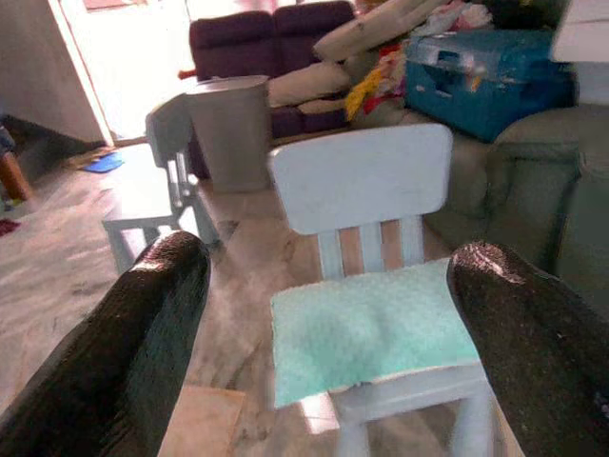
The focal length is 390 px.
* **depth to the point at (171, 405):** 3 in
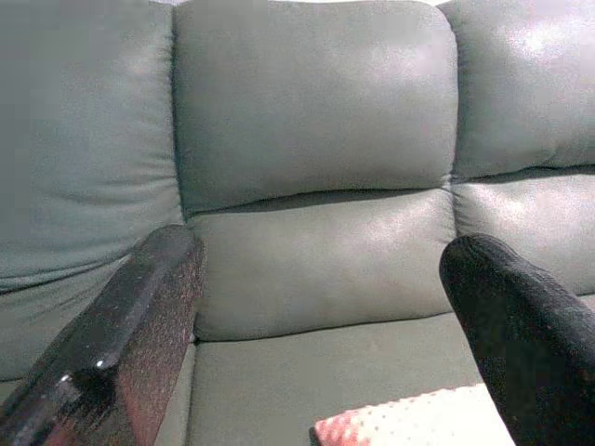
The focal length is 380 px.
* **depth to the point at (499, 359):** 3 in
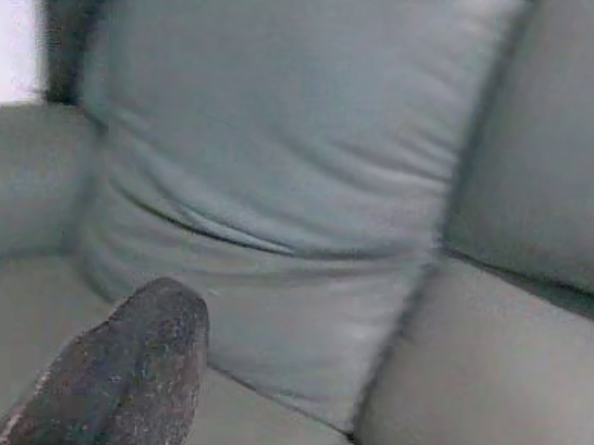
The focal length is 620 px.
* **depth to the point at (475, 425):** 21 in
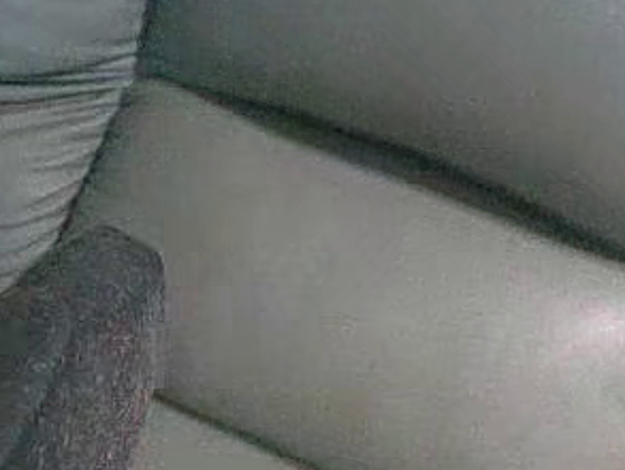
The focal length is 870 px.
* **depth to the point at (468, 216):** 25 in
